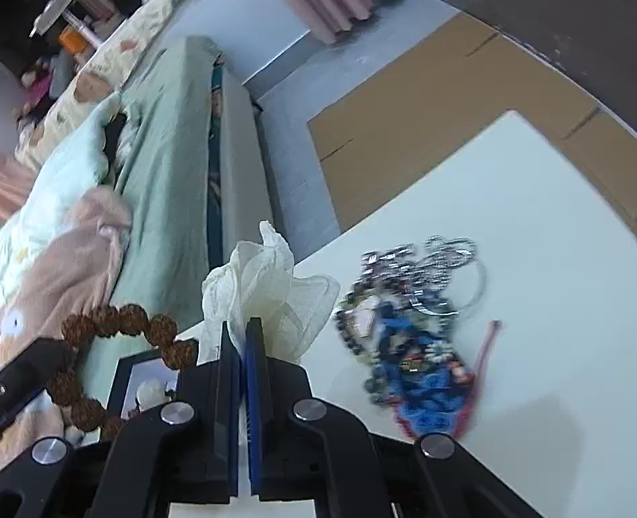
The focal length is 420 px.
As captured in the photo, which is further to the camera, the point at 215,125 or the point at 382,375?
the point at 215,125

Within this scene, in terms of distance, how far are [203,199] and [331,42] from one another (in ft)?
3.418

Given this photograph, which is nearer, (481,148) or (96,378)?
(481,148)

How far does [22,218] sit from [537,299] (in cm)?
117.2

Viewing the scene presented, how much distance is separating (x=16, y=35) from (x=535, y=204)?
2414 mm

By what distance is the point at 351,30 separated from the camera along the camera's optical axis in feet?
5.123

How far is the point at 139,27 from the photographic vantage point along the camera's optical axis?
139.6 centimetres

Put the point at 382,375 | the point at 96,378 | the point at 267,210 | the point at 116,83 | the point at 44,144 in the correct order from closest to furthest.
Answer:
1. the point at 382,375
2. the point at 96,378
3. the point at 267,210
4. the point at 116,83
5. the point at 44,144

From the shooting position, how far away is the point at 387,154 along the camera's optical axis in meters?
1.062

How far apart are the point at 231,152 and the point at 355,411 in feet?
2.940

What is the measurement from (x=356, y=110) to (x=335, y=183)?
0.285 metres

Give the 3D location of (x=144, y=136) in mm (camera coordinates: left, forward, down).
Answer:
(426, 932, -304)

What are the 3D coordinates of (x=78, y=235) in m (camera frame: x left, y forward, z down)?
(0.412, 0.631, -0.036)

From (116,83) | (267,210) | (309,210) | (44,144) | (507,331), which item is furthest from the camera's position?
(44,144)

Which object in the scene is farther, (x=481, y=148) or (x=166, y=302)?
(x=166, y=302)

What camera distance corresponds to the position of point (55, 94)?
1.863 metres

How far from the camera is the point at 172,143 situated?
812 mm

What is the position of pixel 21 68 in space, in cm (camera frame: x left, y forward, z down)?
(157.5, 164.6, -103.3)

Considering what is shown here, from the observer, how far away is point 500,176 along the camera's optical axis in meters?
0.277

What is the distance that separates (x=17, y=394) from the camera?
0.480 feet

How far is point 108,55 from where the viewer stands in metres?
1.445

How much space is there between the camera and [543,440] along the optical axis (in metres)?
0.180

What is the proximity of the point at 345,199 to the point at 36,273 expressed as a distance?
2.500 feet
